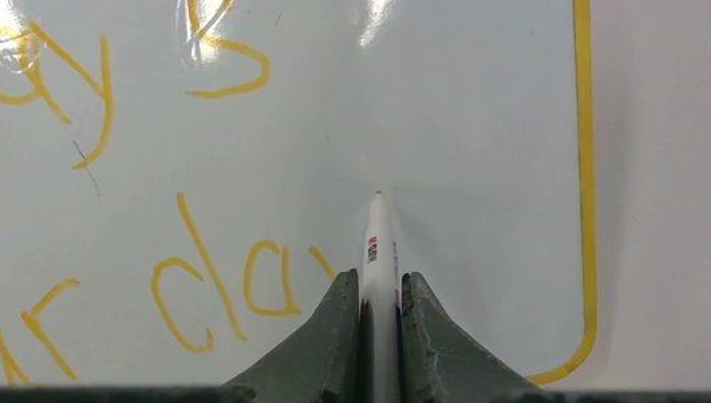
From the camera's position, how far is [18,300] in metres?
0.236

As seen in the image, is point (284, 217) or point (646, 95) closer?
point (284, 217)

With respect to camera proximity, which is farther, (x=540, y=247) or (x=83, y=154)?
(x=540, y=247)

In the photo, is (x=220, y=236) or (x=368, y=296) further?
(x=220, y=236)

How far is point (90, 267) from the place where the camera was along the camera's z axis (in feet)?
0.763

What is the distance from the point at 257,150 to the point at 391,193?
5.4cm

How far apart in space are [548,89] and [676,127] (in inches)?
9.10

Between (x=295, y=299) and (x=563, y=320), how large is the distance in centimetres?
11.9

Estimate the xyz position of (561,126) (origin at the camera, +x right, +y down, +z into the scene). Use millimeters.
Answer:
(80, -29, 221)

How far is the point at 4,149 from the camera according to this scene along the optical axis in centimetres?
21.5

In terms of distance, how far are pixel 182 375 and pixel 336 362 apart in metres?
0.187

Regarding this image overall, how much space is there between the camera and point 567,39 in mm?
210

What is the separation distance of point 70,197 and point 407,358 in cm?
17.1

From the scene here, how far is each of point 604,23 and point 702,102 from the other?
0.330ft

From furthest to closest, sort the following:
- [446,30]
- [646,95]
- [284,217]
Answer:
[646,95] → [284,217] → [446,30]

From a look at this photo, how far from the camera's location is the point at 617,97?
16.12 inches

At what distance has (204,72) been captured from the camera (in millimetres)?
209

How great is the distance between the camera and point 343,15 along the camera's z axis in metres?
0.205

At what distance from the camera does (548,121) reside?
22.0 cm

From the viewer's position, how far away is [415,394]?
0.272 ft

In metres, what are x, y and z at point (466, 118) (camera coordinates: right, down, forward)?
(0.042, -0.031, 0.219)

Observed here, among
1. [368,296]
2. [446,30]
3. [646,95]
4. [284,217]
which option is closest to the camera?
[368,296]

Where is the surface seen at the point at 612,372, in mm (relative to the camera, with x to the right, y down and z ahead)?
(139, 93, 302)
